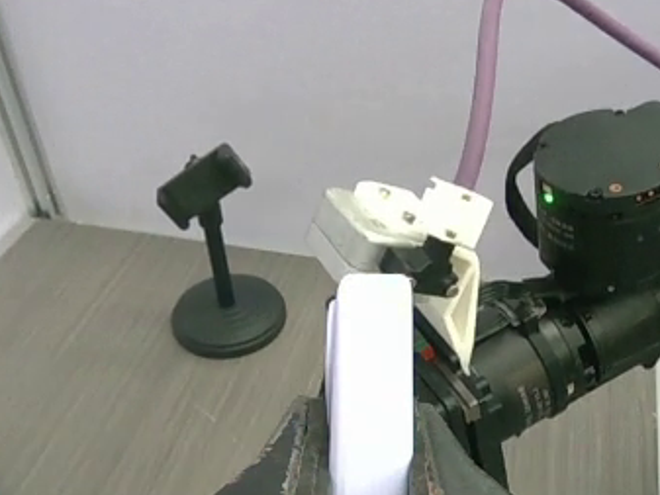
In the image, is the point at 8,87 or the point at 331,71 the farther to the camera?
the point at 8,87

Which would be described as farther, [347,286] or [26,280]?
[26,280]

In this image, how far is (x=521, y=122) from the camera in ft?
2.44

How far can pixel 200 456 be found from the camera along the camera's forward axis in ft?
2.08

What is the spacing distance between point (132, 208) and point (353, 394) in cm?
87.8

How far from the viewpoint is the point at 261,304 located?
30.15 inches

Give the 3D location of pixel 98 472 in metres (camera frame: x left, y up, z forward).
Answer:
(0.189, -0.185, 0.629)

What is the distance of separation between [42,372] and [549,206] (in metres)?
0.57

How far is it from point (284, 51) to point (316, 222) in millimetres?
515

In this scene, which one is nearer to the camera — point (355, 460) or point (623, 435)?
point (355, 460)

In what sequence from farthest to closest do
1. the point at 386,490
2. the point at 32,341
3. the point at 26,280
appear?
the point at 26,280
the point at 32,341
the point at 386,490

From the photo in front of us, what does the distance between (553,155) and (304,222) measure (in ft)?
1.96

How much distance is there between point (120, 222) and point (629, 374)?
2.038ft

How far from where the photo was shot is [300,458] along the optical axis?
4.19 inches

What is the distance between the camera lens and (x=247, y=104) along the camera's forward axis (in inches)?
32.34

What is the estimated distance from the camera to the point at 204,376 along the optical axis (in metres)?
0.71

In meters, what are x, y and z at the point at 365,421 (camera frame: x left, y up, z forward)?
(-0.005, -0.025, 0.107)

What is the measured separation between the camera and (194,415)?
0.67m

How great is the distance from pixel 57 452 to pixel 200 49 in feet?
1.35

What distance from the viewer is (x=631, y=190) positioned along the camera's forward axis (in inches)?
10.74

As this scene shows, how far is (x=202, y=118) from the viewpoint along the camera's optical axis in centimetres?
84.7

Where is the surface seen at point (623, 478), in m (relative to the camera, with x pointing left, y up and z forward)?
(-0.237, -0.186, 0.590)

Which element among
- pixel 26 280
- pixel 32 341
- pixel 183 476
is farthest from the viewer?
pixel 26 280
